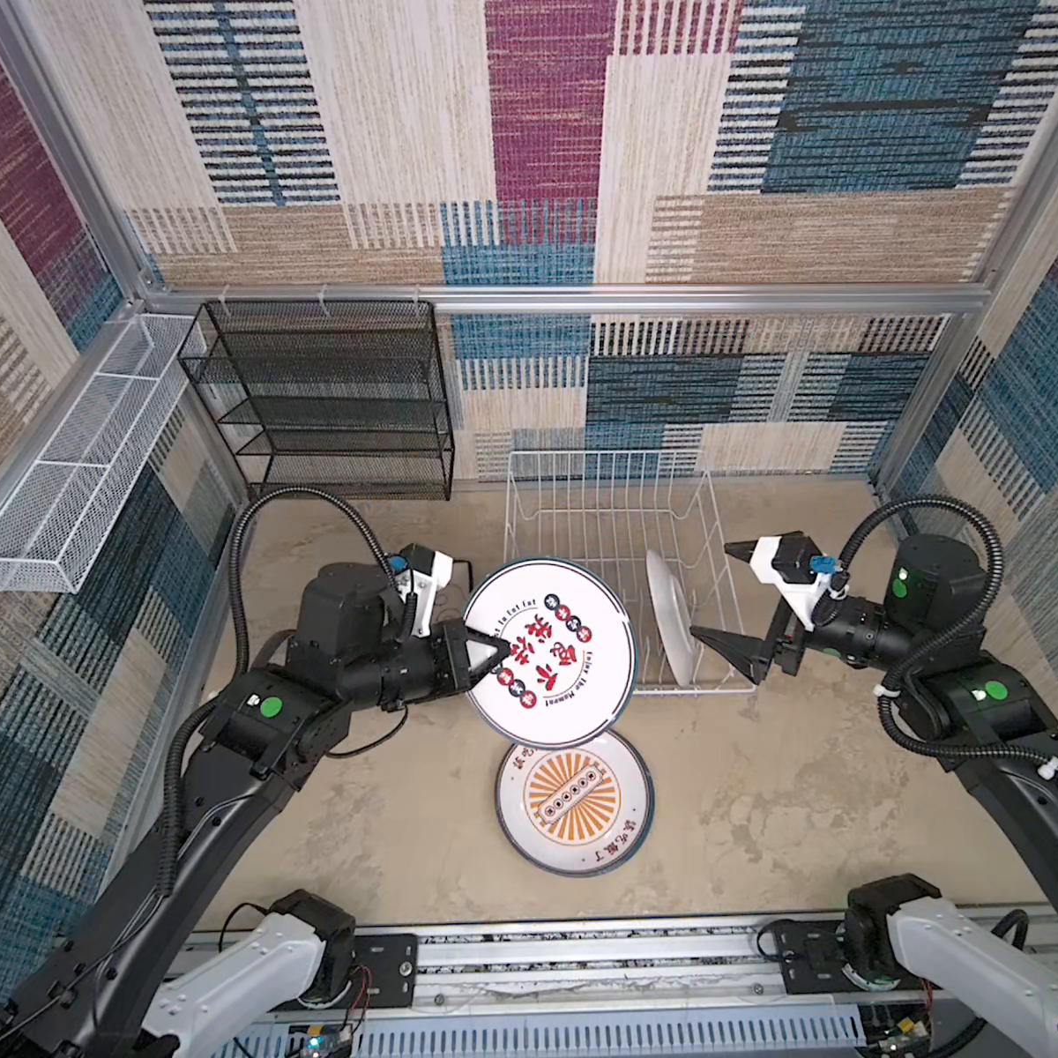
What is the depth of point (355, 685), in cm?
55.2
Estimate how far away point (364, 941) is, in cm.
76.6
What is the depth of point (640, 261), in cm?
94.0
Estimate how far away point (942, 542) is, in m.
0.54
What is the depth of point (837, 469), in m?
1.26
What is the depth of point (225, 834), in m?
0.44
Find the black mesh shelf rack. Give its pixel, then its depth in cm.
(315, 400), 111.7 cm
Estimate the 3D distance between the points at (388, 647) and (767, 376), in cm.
81.8
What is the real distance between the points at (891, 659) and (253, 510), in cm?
56.6
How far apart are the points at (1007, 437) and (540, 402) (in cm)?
69.2
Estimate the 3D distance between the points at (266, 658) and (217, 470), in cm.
76.8
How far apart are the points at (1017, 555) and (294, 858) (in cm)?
104.8
